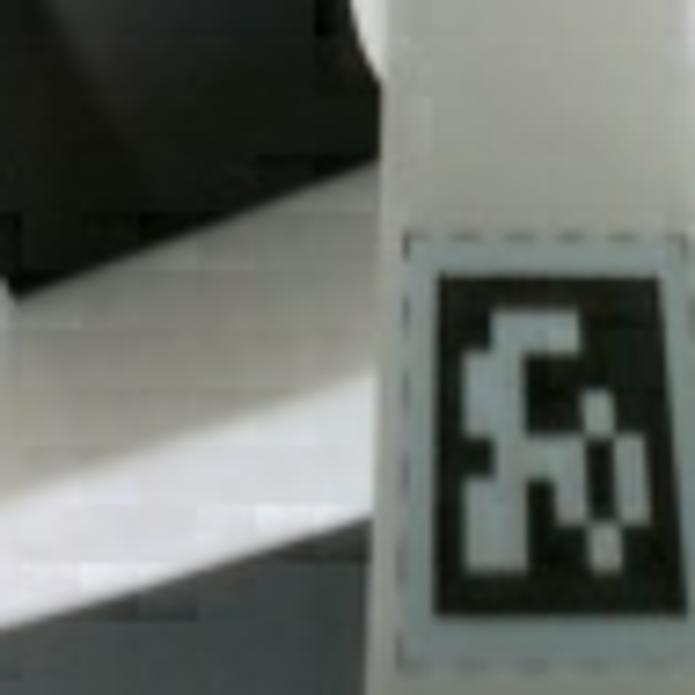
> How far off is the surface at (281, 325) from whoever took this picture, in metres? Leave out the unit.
0.213
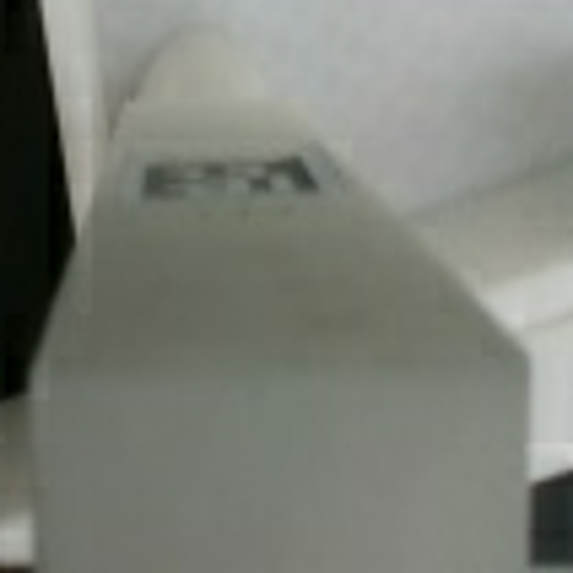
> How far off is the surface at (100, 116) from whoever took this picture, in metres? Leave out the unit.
0.177
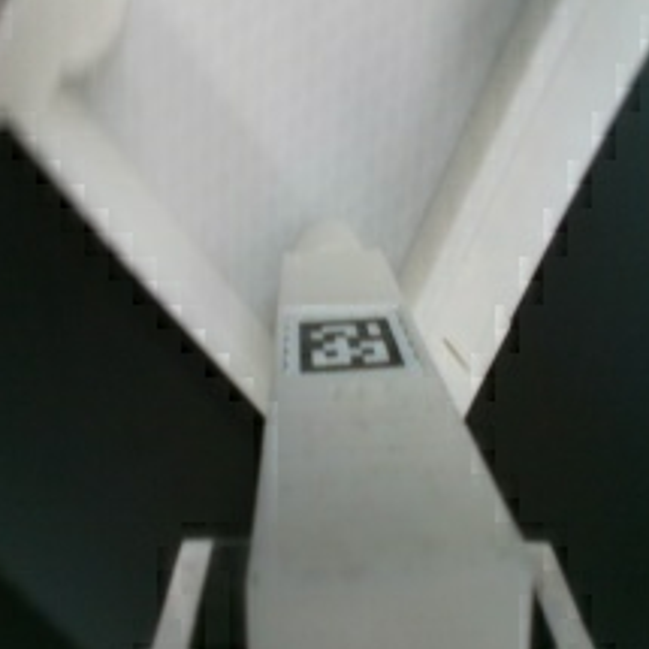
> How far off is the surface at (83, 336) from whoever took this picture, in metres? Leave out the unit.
0.180
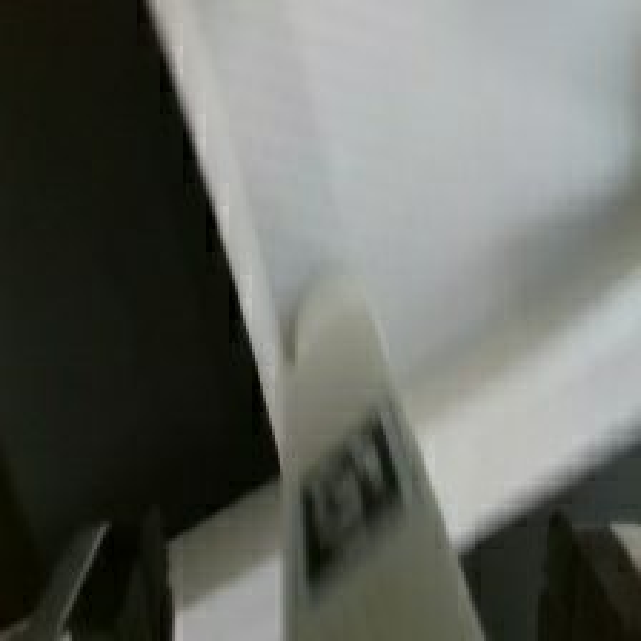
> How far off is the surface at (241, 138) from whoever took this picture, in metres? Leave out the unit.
0.165
